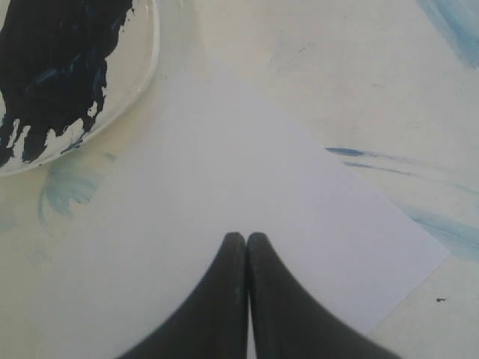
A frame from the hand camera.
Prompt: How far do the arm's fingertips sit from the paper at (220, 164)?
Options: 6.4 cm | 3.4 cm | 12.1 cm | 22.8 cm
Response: 12.1 cm

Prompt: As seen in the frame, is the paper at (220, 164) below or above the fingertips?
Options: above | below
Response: above

